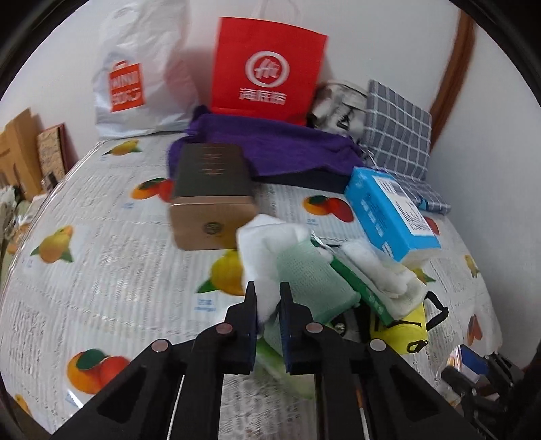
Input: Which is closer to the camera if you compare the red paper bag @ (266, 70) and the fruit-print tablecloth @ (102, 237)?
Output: Going with the fruit-print tablecloth.
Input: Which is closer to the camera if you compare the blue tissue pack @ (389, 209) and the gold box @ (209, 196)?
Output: Going with the gold box.
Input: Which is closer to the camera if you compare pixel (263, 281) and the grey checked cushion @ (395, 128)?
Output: Going with pixel (263, 281).
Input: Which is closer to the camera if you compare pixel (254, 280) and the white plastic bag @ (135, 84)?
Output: Going with pixel (254, 280).
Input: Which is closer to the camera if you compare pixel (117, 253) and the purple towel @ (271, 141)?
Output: Going with pixel (117, 253).
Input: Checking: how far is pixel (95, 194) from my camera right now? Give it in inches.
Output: Estimated at 8.9 in.
